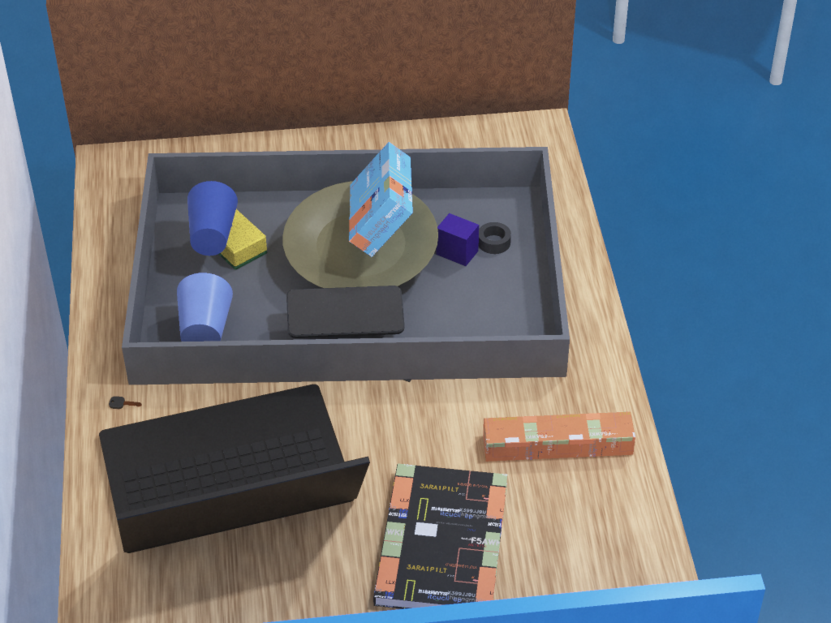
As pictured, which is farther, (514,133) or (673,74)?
(673,74)

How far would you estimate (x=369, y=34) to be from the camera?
2.655 meters

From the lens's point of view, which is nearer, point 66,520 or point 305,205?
point 66,520

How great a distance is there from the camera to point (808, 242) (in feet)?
11.587

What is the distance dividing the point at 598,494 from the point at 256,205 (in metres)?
0.732

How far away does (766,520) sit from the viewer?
119.29 inches

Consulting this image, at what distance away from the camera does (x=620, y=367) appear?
2.361 m

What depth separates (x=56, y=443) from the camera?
279.4 cm

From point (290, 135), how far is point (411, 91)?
208 millimetres

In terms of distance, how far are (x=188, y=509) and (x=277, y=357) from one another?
0.358 metres

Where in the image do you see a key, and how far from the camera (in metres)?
[121, 402], 2.315 metres

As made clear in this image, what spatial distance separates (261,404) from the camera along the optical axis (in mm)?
2300

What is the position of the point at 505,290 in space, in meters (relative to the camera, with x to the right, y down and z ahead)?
(0.129, -0.030, 2.462)

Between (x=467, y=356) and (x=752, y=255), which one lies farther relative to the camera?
(x=752, y=255)

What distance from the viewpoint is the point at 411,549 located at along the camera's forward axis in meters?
2.122

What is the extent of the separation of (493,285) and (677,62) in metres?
1.657

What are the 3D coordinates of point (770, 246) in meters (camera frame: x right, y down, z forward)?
(0.731, -0.135, 3.524)

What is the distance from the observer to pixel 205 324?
2.328 metres
